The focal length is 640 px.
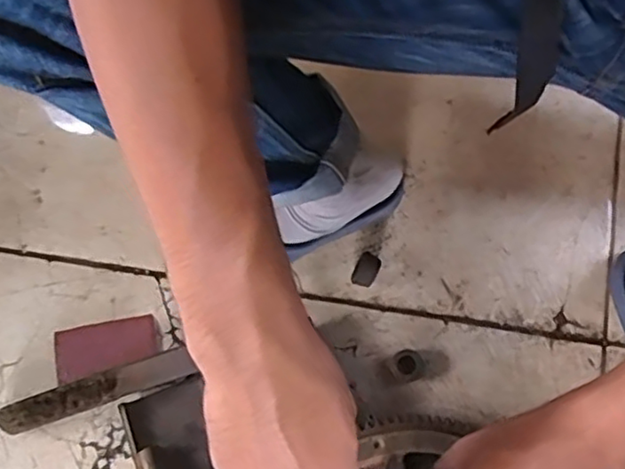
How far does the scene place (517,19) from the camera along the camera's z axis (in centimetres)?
39.2

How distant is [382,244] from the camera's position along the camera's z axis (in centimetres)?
66.6

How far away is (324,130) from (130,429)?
0.344 meters

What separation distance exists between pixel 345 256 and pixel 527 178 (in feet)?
0.686

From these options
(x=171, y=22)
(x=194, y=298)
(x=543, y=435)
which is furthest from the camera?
(x=543, y=435)

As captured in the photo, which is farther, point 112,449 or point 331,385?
point 112,449

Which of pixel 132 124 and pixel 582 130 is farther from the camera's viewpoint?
pixel 582 130

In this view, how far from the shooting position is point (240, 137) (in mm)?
259

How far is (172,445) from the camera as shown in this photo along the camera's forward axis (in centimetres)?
60.6

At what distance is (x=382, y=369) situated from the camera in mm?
635

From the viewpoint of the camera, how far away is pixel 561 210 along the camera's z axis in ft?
2.139

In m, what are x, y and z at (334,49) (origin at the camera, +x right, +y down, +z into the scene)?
(0.013, -0.112, 0.387)

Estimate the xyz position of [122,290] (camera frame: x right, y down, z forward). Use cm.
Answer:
(-19.5, 5.8, 67.1)

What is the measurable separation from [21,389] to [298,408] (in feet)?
1.526

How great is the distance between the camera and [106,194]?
696mm

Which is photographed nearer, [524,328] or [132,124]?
[132,124]

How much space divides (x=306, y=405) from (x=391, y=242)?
39.0 centimetres

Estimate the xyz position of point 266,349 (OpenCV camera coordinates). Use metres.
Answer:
(-0.019, 0.049, 0.275)

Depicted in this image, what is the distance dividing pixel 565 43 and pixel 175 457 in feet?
1.574

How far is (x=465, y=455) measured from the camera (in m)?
0.384

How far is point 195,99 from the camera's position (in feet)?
0.806

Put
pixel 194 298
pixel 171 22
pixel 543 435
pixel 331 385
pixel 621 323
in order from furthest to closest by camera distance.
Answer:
pixel 621 323
pixel 543 435
pixel 331 385
pixel 194 298
pixel 171 22

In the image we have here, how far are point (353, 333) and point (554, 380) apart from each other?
20.3 cm
